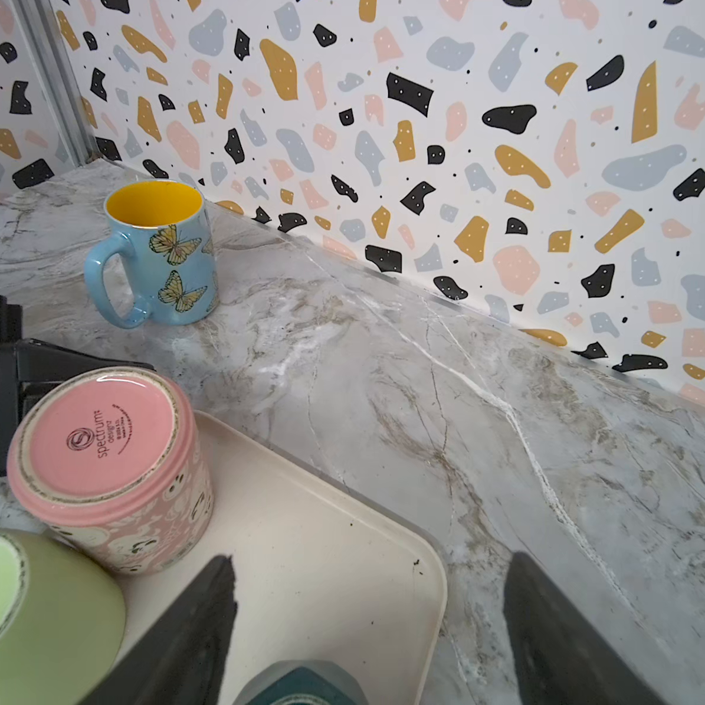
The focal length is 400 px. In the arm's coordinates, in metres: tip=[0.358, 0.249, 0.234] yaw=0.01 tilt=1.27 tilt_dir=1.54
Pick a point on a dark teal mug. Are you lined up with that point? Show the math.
Dark teal mug: at (303, 683)
Spot straight below the gripper: (336, 670)
Error right in the image ≈ -0.014 m
Error up in the image ≈ -0.006 m
Image right, in the arm's axes = (cos(yaw), sin(yaw)) = (cos(0.01), sin(0.01)) = (1.000, 0.010)
Image up, in the arm's axes = (-sin(yaw), cos(yaw)) = (-0.010, 1.000)
Move = error right × image right + error up × image up = -0.014 × (1.000, 0.010) + (-0.006) × (-0.010, 1.000) = (-0.014, -0.006) m
New position = tip + move = (0.358, 0.249) + (-0.014, -0.006) = (0.344, 0.243) m
Length of the move = √((-0.014)² + (-0.006)²) = 0.015 m
Lined up (within 0.02 m)? 0.015 < 0.02, so yes
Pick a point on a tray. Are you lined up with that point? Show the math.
Tray: at (334, 549)
Spot straight below the gripper: (336, 670)
Error right in the image ≈ 0.000 m
Error up in the image ≈ 0.083 m
Image right, in the arm's axes = (cos(yaw), sin(yaw)) = (cos(0.01), sin(0.01)) = (1.000, 0.010)
Image up, in the arm's axes = (-sin(yaw), cos(yaw)) = (-0.010, 1.000)
Move = error right × image right + error up × image up = 0.000 × (1.000, 0.010) + 0.083 × (-0.010, 1.000) = (-0.001, 0.083) m
New position = tip + move = (0.358, 0.249) + (-0.001, 0.083) = (0.357, 0.332) m
Length of the move = √((-0.001)² + 0.083²) = 0.083 m
Lined up (within 0.02 m)? 0.083 ≥ 0.02, so no
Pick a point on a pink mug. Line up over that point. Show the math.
Pink mug: at (107, 464)
Spot straight below the gripper: (336, 670)
Error right in the image ≈ -0.123 m
Error up in the image ≈ 0.077 m
Image right, in the arm's axes = (cos(yaw), sin(yaw)) = (cos(0.01), sin(0.01)) = (1.000, 0.010)
Image up, in the arm's axes = (-sin(yaw), cos(yaw)) = (-0.010, 1.000)
Move = error right × image right + error up × image up = -0.123 × (1.000, 0.010) + 0.077 × (-0.010, 1.000) = (-0.124, 0.076) m
New position = tip + move = (0.358, 0.249) + (-0.124, 0.076) = (0.234, 0.325) m
Length of the move = √((-0.124)² + 0.076²) = 0.145 m
Lined up to begin with (within 0.02 m)? 0.145 ≥ 0.02, so no
